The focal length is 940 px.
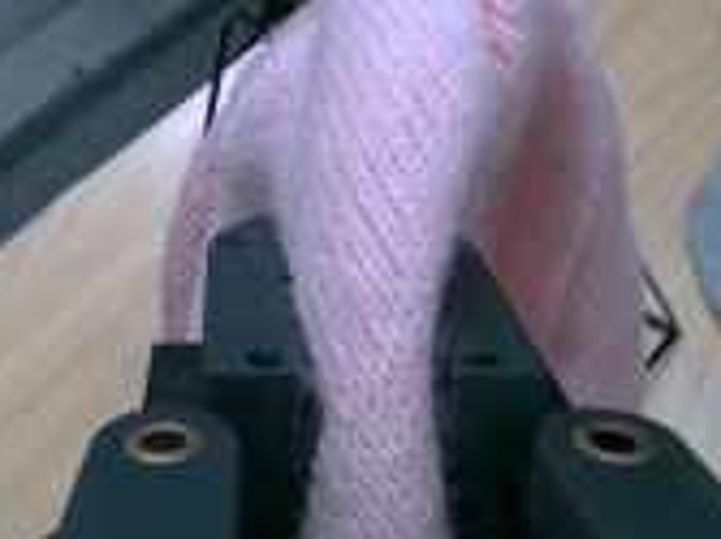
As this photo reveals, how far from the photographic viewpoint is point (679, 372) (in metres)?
0.44

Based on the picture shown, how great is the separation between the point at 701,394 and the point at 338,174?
38.0 centimetres

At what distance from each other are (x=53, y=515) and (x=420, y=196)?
0.38 m

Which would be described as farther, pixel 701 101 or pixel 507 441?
pixel 701 101

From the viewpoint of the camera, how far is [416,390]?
85 millimetres

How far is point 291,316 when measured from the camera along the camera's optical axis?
89 millimetres

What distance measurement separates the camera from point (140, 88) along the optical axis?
157.5 cm

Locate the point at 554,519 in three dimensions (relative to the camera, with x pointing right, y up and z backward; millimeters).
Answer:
(14, -18, -71)

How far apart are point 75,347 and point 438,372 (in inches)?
16.80

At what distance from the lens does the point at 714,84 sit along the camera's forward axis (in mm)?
566

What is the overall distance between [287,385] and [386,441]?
10 mm

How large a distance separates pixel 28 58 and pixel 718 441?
153.4cm

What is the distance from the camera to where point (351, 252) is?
0.09 m

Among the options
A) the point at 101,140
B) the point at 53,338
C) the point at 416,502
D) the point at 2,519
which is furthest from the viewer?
the point at 101,140

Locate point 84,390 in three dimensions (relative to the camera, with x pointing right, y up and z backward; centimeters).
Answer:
(-14.1, -6.1, -46.3)

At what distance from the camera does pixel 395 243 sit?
0.292 feet

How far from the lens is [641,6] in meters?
0.62

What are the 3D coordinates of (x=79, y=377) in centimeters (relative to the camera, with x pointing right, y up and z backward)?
(-14.4, -5.6, -46.8)

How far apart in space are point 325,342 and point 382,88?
1.04 inches

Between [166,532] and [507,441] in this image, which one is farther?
[507,441]

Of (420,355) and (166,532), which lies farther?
(420,355)

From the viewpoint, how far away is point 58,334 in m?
0.49

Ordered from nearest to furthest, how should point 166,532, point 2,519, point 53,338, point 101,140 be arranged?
point 166,532
point 2,519
point 53,338
point 101,140
